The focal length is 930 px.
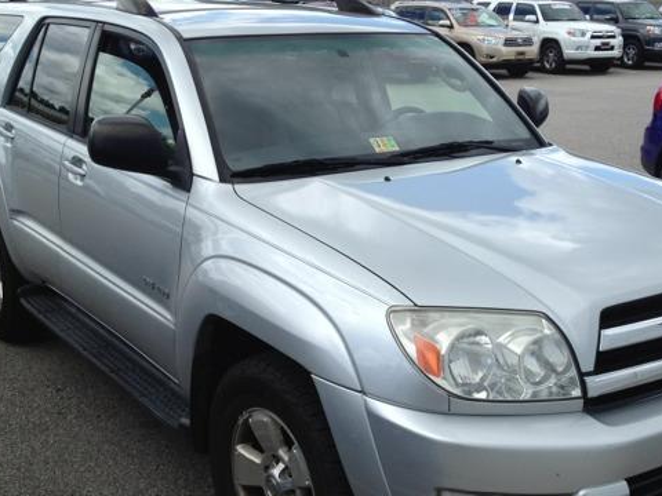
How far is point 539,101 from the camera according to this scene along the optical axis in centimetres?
433

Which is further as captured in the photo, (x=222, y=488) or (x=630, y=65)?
(x=630, y=65)

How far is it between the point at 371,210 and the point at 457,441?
90 centimetres

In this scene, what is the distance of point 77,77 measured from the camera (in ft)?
13.4

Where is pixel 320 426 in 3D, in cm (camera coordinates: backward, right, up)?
(-251, -3, -48)

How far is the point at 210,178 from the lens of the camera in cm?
315

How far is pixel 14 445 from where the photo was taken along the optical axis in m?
3.84

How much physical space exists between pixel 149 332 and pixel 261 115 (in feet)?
2.94

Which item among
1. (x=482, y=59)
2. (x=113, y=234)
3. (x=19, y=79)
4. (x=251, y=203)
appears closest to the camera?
(x=251, y=203)

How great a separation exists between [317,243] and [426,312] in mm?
459

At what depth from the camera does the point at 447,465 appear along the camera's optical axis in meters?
2.26

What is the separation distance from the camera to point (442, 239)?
8.89 feet

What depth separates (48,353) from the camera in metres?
4.90

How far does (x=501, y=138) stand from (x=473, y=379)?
1.73m

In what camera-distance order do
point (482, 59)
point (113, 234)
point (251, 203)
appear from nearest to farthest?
1. point (251, 203)
2. point (113, 234)
3. point (482, 59)

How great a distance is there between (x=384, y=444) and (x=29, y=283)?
2.90m

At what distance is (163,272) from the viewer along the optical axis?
128 inches

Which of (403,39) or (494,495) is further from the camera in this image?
(403,39)

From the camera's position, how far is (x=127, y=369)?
3.67 m

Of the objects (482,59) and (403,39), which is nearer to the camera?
(403,39)

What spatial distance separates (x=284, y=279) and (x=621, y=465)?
1.02m

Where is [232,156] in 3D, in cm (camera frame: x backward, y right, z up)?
(-324, -34, 32)

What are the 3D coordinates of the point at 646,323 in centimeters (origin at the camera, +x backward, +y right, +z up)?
(-247, 84, -20)
